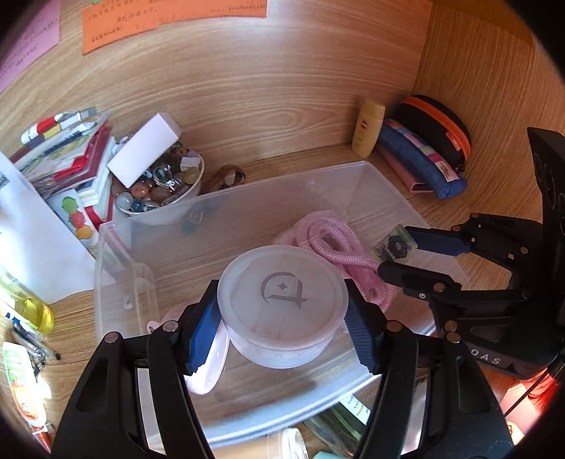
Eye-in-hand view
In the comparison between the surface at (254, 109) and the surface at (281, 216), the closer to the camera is the surface at (281, 216).
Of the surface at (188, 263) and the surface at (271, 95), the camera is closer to the surface at (188, 263).
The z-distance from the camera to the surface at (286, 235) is 19.6cm.
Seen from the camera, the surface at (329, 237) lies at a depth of 20.4cm.
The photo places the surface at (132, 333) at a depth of 14.8cm.
